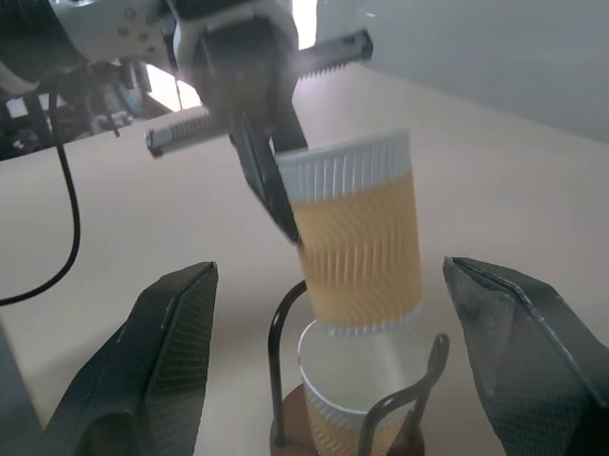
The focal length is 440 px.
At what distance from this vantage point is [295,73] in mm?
201

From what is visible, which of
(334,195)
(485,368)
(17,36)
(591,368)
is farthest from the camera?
(17,36)

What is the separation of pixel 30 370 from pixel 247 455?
0.199 m

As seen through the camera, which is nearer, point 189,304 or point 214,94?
point 189,304

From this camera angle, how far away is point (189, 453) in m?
0.074

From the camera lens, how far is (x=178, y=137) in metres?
0.207

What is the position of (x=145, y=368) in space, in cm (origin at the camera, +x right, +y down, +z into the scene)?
(-2.3, 2.0, 6.2)

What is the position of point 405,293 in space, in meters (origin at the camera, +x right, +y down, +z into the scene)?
(0.044, 0.029, 0.193)

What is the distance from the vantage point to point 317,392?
0.233m

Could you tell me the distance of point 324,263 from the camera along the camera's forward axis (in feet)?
0.608

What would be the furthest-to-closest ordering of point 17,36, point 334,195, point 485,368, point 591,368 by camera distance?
point 17,36
point 334,195
point 485,368
point 591,368

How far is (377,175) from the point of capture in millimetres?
171

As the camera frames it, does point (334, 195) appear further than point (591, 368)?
Yes

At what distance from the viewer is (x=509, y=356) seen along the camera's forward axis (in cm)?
7.5

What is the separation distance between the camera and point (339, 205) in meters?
0.172

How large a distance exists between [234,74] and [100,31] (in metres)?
0.101

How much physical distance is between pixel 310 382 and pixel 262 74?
159mm

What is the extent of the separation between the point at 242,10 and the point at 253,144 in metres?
0.058

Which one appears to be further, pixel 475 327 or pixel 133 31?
pixel 133 31

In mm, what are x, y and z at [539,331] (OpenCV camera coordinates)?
(37, 16, 68)

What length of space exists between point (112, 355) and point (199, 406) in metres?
0.024

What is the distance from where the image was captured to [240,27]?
0.195 meters
